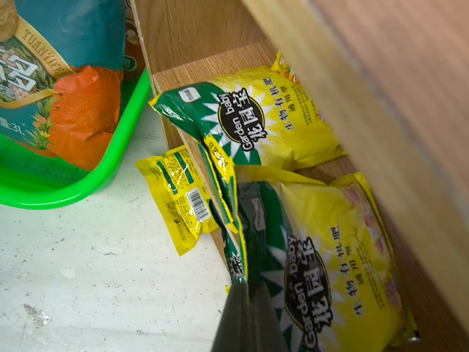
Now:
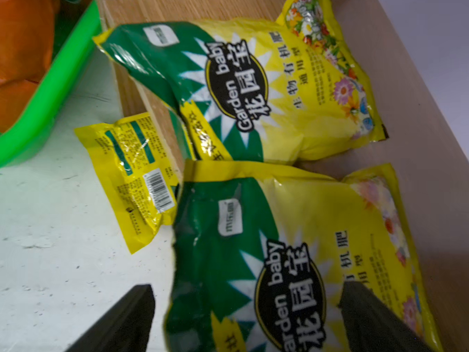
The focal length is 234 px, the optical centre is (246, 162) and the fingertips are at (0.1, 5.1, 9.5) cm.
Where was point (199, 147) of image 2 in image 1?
[217, 164]
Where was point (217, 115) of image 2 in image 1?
[227, 142]
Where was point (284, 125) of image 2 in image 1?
[276, 143]
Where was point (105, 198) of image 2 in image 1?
[159, 213]
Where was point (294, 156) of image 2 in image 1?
[288, 165]
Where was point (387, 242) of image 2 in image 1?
[368, 235]
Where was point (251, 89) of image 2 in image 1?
[251, 120]
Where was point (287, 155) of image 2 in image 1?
[280, 165]
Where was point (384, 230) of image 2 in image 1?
[364, 225]
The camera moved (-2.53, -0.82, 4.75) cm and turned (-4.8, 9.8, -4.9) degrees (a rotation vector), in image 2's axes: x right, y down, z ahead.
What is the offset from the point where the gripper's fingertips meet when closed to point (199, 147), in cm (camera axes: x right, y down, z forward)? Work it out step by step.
Match in image 1: (217, 164)
Lens distortion: small
Without the rotation = (217, 164) rotated by (4.8, -9.8, 4.9) degrees = (176, 140)
Parallax in x = 176 - 199 = -23 px
Pixels from centre = 176 - 246 = -70 px
Depth = (focal length * move right - pixels from centre * move ahead) / parallax = (234 * (-2.53) - (-70) * 4.75) / (-23) = (-592.02 - (-332.5)) / (-23) = -259.52 / (-23) = 11.3 cm
Right of the camera = (x - centre x) * depth / focal length = (199 - 246) * 11.3 / 234 = -2.3 cm
Down from the camera = (y - centre y) * depth / focal length = (147 - 162) * 11.3 / 234 = -0.7 cm
Offset = (right, down, depth) - fingertips = (-2.3, -0.7, 11.3) - (0.1, 5.1, 9.5) = (-2.4, -5.8, 1.8) cm
Would the fingertips close on that exact spot? no
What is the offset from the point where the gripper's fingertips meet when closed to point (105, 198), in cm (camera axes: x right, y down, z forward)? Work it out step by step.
Match in image 1: (159, 213)
Lens distortion: small, but non-square pixels can throw off triangulation
Estimated depth ≈ 26.1 cm
Right of the camera ≈ -15.7 cm
Down from the camera ≈ 3.7 cm
Offset = (right, down, depth) - fingertips = (-15.7, 3.7, 26.1) - (0.1, 5.1, 9.5) = (-15.8, -1.4, 16.6) cm
Would the fingertips close on that exact spot? no
